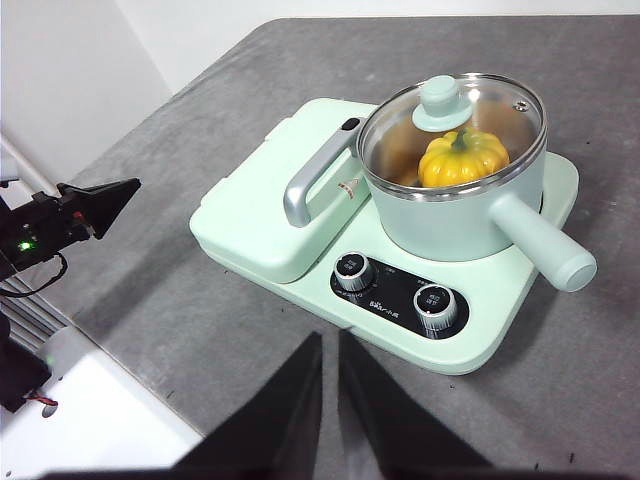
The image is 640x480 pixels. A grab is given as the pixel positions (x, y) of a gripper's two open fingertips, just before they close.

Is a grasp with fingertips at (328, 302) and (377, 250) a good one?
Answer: No

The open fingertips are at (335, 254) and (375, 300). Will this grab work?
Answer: Yes

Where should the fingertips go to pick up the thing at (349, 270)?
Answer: [[337, 251], [374, 303]]

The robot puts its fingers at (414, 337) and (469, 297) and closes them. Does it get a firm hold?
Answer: Yes

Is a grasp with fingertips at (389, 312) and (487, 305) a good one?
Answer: Yes

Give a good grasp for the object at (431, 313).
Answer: [[403, 316], [469, 304]]

